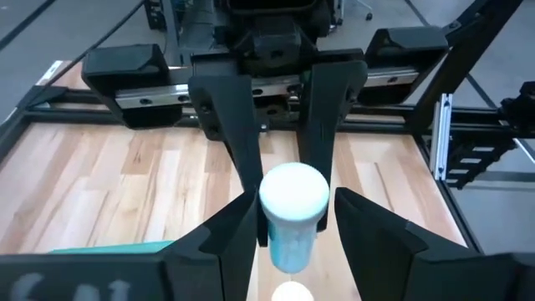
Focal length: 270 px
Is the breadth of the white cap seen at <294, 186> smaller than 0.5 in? no
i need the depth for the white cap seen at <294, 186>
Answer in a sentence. The camera is 4.0 in from the white cap seen at <294, 186>.
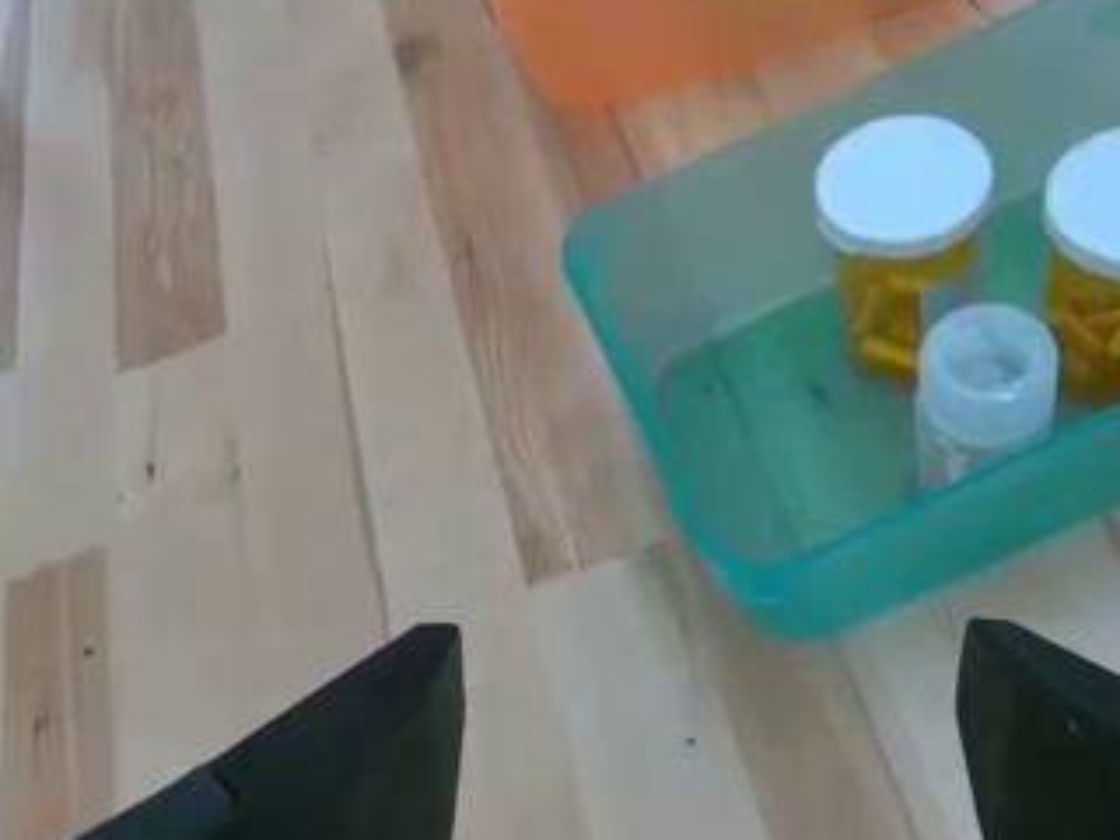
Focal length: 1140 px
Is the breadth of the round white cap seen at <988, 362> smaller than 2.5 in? yes
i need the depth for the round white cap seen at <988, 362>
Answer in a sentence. The camera is 10.8 in from the round white cap seen at <988, 362>.
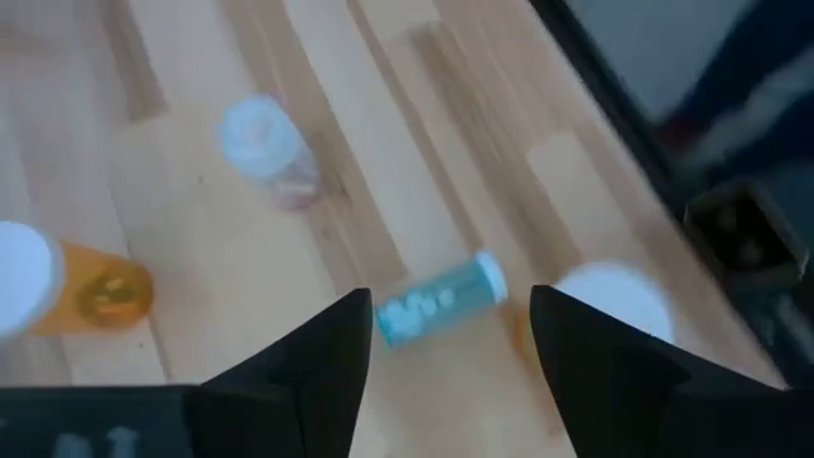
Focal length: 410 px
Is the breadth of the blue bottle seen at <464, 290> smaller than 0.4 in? no
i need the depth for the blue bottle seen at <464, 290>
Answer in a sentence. The camera is 7.6 in from the blue bottle seen at <464, 290>.
